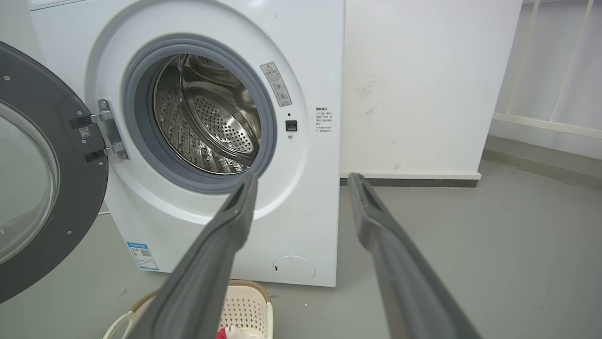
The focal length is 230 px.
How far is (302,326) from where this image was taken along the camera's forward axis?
0.57m

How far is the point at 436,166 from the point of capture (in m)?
1.04

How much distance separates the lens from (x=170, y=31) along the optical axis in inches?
16.19

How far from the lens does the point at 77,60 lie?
17.30 inches

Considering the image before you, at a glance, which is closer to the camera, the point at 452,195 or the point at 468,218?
the point at 468,218

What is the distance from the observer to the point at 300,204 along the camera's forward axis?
1.700 ft

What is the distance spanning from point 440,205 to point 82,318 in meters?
1.27

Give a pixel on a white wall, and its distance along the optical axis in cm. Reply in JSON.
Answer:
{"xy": [423, 85], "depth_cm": 91.2}

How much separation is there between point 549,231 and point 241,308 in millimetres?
1073

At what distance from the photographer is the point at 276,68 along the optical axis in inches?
16.48

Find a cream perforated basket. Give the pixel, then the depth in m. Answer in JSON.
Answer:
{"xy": [245, 301], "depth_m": 0.535}

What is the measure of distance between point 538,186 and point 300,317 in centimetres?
123.8

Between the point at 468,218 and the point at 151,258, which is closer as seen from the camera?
the point at 151,258

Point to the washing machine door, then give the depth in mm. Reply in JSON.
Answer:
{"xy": [56, 197], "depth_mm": 427}

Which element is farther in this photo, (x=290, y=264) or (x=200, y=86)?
(x=200, y=86)

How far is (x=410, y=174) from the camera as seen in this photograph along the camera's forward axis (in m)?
1.07

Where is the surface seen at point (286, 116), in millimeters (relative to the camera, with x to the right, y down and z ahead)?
(-23, -97, 455)

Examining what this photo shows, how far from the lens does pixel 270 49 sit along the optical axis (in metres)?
0.40

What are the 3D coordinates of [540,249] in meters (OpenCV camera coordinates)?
(0.800, 0.275, 0.723)

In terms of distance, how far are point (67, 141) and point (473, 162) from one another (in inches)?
53.53
